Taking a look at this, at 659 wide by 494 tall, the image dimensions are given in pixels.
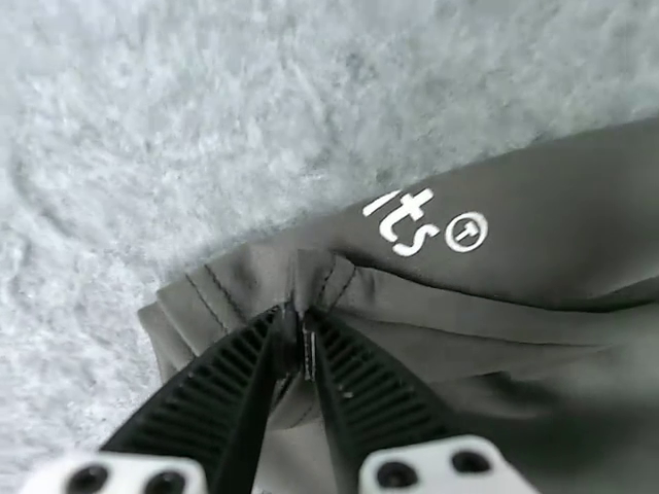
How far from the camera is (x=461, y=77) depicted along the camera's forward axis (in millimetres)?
142

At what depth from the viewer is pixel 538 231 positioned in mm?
144

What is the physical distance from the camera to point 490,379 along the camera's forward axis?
0.16 meters

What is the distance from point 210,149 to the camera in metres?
0.15

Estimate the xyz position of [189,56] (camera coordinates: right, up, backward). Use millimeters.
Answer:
(-38, 55, -140)

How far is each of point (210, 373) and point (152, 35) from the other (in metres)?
0.10

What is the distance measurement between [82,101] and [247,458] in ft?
0.38

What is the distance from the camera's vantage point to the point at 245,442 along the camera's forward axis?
91 mm

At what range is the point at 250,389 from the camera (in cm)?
9.7

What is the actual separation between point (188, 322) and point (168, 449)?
7.1cm

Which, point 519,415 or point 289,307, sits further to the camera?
point 519,415

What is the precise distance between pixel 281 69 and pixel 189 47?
2.8 centimetres

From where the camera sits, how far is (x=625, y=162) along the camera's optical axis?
13.9cm

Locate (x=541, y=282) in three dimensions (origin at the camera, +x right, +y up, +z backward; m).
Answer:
(0.070, -0.013, -0.148)

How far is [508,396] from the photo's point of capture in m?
0.16

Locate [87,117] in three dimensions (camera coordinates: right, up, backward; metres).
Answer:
(-0.072, 0.039, -0.147)

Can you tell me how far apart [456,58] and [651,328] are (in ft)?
0.34

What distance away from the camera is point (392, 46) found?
5.44 inches

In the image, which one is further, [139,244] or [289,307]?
[139,244]

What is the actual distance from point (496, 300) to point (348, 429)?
0.277ft
